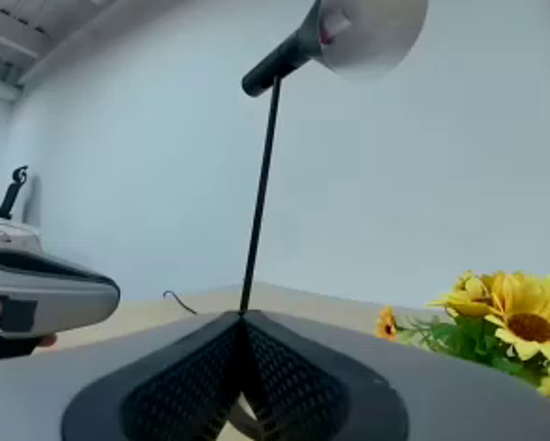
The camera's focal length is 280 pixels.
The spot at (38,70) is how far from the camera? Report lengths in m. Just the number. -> 2.7
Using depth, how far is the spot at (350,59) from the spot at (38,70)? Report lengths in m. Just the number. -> 4.4
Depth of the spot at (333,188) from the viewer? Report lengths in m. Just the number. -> 1.0
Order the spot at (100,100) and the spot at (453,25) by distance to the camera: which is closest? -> spot at (453,25)
